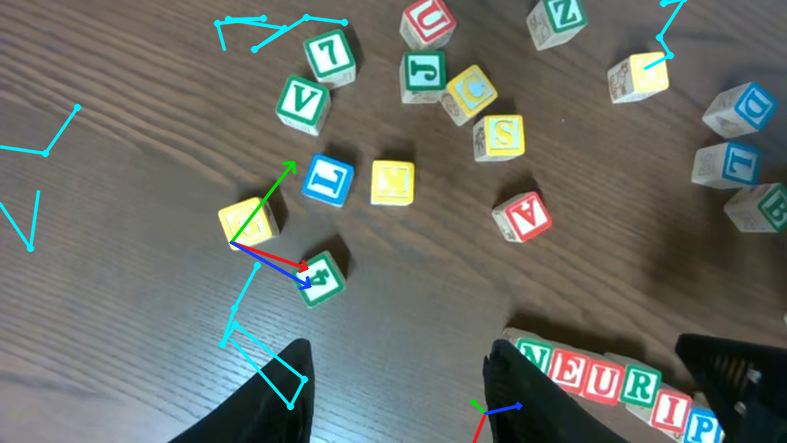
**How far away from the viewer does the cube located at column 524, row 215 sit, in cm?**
29.9cm

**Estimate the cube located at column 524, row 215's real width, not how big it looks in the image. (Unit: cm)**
4.0cm

